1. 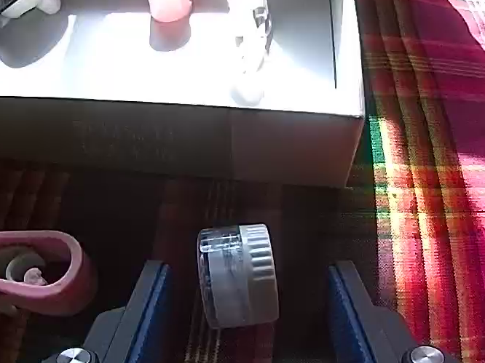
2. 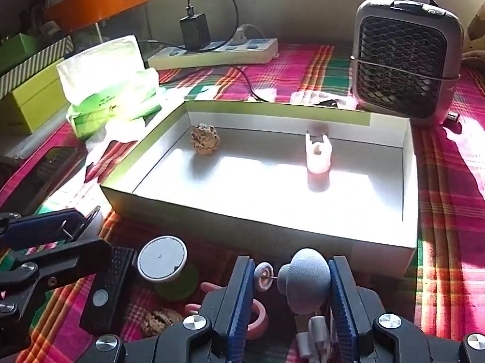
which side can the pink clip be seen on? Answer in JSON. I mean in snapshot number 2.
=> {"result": "right"}
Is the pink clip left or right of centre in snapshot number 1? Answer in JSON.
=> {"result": "left"}
